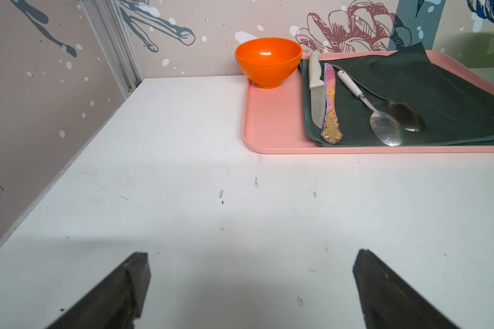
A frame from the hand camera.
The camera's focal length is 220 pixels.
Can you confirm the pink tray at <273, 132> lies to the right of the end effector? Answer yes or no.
yes
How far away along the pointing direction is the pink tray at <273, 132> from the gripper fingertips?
~206 millimeters
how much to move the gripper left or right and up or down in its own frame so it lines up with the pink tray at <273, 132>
30 millimeters to the right, 41 millimeters down
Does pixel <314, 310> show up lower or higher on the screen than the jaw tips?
lower
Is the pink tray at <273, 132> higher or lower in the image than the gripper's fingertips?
higher
